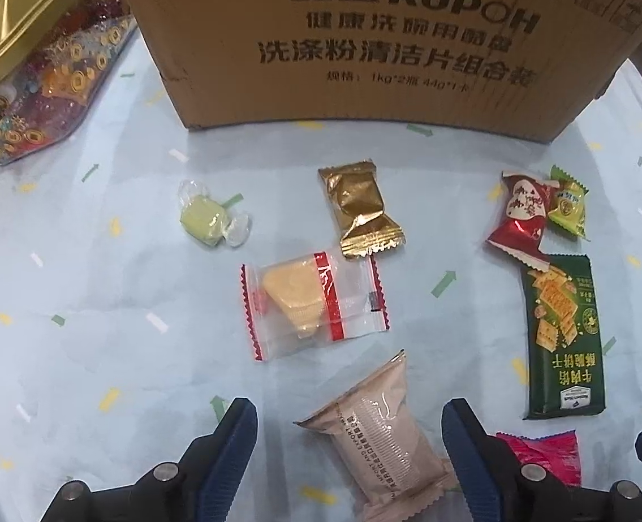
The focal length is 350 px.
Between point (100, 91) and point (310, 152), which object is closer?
point (310, 152)

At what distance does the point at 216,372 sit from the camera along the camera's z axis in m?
0.145

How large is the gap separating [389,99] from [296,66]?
0.053 m

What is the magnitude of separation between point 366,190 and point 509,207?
0.074 metres

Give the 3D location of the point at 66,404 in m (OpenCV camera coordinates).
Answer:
(-0.140, 0.069, 0.139)

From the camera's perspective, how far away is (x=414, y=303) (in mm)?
154

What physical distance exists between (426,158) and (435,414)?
133 mm

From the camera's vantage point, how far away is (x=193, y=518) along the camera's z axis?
56mm

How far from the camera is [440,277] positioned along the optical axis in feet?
0.518

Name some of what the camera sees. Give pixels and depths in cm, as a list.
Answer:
- beige packet (382, 448): 10.9 cm
- box (382, 27): 12.4 cm

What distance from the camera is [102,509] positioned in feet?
0.181

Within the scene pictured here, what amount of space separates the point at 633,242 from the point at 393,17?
0.665ft

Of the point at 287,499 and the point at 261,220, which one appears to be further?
the point at 261,220

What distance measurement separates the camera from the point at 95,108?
0.209 meters

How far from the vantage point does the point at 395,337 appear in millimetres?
149

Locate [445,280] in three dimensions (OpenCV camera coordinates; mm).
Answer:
(59, 8, 157)

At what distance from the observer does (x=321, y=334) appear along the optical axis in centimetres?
14.5

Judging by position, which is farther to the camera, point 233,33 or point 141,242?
point 141,242
